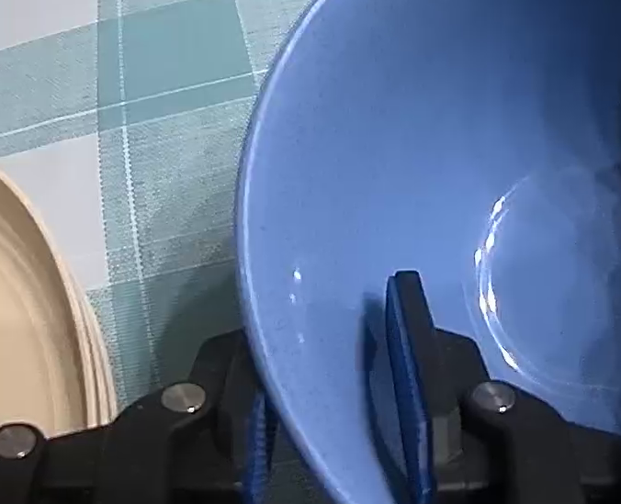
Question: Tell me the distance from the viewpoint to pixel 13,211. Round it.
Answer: 7 in from the camera.

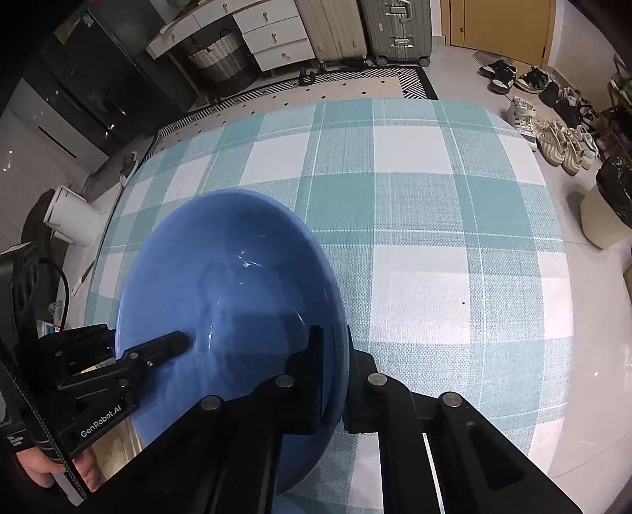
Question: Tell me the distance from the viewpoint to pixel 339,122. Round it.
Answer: 10 in from the camera.

